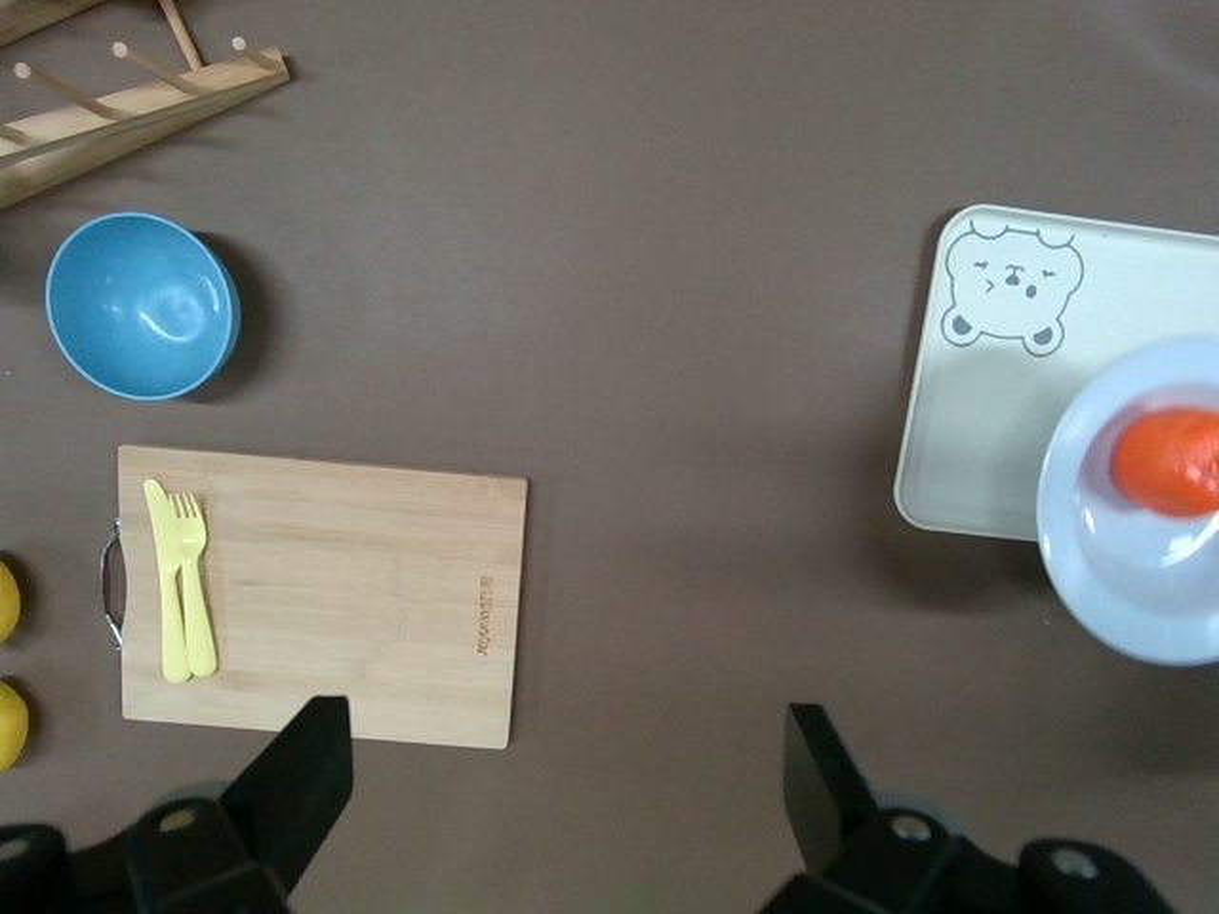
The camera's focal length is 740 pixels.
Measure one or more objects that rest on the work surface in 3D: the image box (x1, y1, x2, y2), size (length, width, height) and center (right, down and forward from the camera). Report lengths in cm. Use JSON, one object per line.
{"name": "blue bowl", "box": [46, 211, 240, 400], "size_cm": [12.9, 12.7, 4.9], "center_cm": [-35.1, -11.3, 56.6]}

